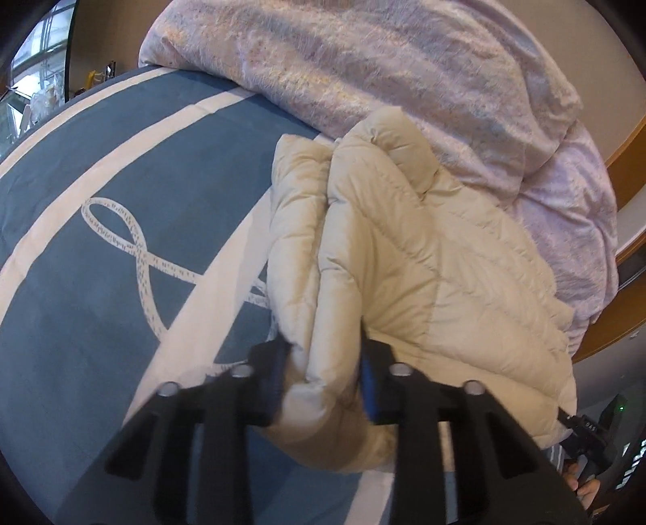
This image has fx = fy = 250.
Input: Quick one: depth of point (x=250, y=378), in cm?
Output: 7.4 centimeters
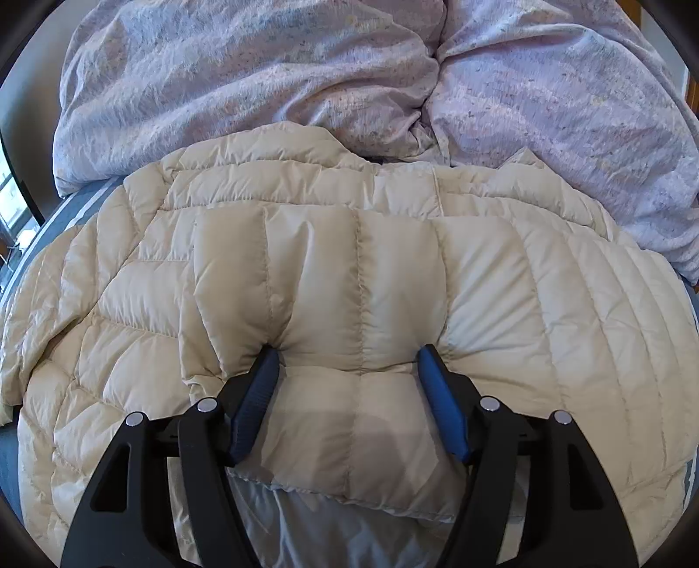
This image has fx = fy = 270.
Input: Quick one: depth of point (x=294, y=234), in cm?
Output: 10.8 centimeters
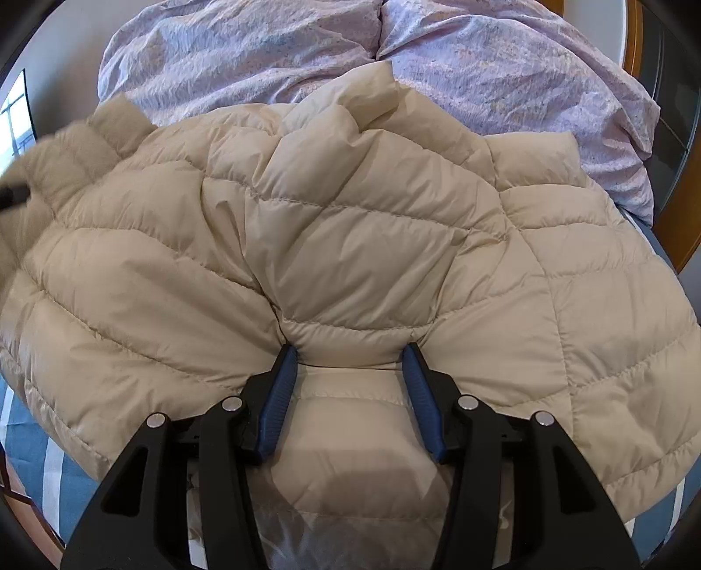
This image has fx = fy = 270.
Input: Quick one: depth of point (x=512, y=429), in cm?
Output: 6.2 centimeters
